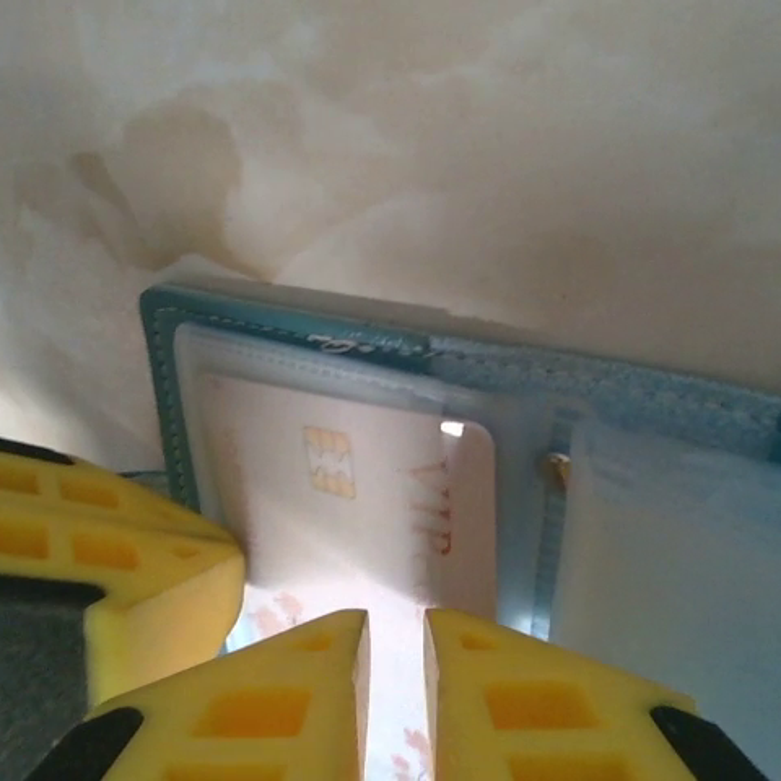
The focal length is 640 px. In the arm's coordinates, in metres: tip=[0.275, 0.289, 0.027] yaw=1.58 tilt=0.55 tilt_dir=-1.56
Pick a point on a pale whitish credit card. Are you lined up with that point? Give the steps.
Pale whitish credit card: pixel (358, 505)
Where the gripper would land: (429, 599)
Offset right in the image ~ -0.013 m
Offset up in the image ~ 0.013 m
Image right, in the arm's axes = (cos(yaw), sin(yaw)) = (cos(1.58), sin(1.58)) = (-0.009, 1.000)
Image up, in the arm's axes = (-sin(yaw), cos(yaw)) = (-1.000, -0.009)
Move = offset right * image right + offset up * image up = -0.013 * (-0.009, 1.000) + 0.013 * (-1.000, -0.009) = (-0.013, -0.013) m
New position = tip + move = (0.275, 0.289) + (-0.013, -0.013) = (0.262, 0.276) m
Distance to move = sqrt((-0.013)**2 + (-0.013)**2) = 0.018 m
Lined up (within 0.02 m)? 0.018 < 0.02, so yes
